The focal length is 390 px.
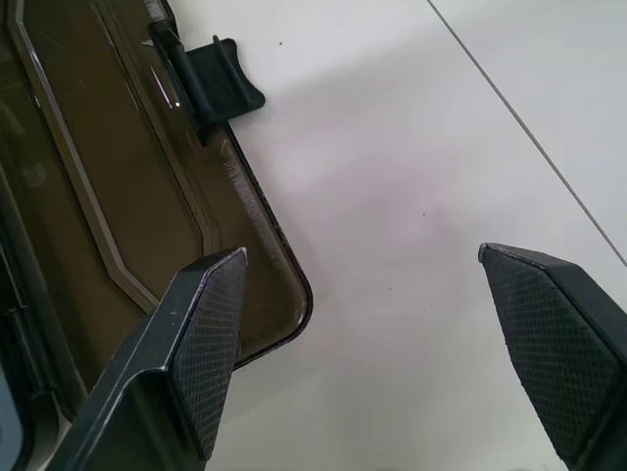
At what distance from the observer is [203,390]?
2.68 inches

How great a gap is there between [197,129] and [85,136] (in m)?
0.04

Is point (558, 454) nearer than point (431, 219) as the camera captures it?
Yes

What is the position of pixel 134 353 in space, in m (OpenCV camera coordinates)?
(-0.027, 0.018, 0.060)

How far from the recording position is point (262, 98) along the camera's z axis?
0.16m

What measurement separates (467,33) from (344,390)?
177mm

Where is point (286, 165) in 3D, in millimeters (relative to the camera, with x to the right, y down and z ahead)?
(-9, -28, 153)

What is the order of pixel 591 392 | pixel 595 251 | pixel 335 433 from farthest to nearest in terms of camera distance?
1. pixel 595 251
2. pixel 335 433
3. pixel 591 392

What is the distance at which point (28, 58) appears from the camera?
14.8 centimetres

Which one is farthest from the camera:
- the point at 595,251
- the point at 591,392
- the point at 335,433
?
the point at 595,251

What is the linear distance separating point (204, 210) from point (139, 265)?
0.097ft

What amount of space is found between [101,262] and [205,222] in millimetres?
38

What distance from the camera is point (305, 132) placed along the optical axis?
0.520 feet

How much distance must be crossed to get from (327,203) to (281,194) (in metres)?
0.02

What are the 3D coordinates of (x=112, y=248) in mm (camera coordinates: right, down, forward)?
(-68, 5, 134)

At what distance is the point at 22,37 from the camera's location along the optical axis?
0.15m

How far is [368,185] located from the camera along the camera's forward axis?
15.5 cm

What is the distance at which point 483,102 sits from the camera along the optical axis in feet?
0.59

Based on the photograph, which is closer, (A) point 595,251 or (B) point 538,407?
(B) point 538,407

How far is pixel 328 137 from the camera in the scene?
0.523ft

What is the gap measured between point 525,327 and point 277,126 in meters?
0.12

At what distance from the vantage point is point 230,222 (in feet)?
0.47
